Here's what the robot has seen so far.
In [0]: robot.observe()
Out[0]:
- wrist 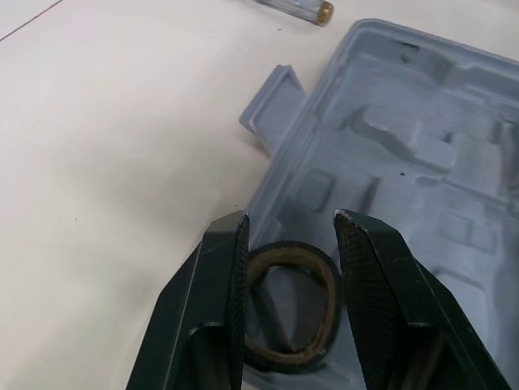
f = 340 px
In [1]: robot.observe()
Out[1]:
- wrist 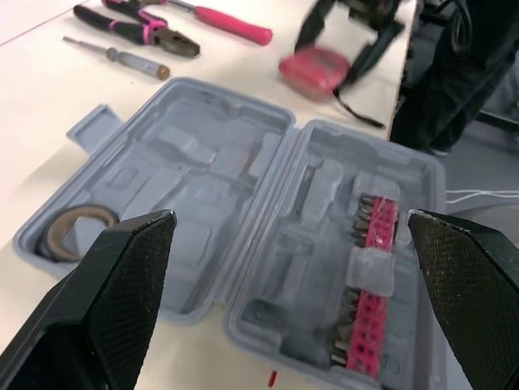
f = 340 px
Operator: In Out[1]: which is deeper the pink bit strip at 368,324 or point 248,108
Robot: point 248,108
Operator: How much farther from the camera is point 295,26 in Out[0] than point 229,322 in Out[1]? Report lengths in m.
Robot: 0.054 meters
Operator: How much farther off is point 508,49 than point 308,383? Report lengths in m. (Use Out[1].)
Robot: 0.745 meters
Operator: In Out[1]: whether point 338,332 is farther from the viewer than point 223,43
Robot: no
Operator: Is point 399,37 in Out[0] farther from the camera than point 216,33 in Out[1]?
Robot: no
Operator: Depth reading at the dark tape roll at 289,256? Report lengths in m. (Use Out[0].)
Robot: 0.126 meters
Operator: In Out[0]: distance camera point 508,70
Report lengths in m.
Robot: 0.179 meters
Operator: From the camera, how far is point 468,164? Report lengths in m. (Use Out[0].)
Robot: 0.155 meters
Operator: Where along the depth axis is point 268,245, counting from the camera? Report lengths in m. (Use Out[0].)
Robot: 0.126 meters
